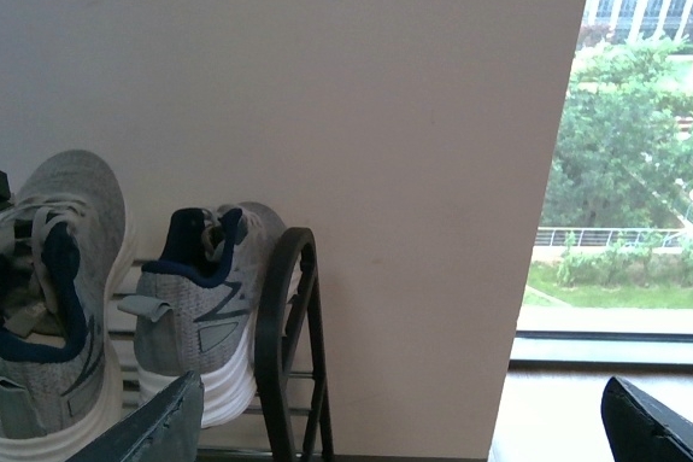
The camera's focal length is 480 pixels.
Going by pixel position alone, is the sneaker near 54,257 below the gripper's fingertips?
No.
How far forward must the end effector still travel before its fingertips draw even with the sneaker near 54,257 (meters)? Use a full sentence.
Ignoring sideways offset, the sneaker near 54,257 is ahead of the fingertips along the gripper's axis by 0.172 m.
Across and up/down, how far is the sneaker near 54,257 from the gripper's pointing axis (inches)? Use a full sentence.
The alignment correction needed for the sneaker near 54,257 in the end effector's frame is 7.5 in to the left and 2.3 in down.
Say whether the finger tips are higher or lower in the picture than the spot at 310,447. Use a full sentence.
In the picture, the finger tips appear higher than the spot at 310,447.
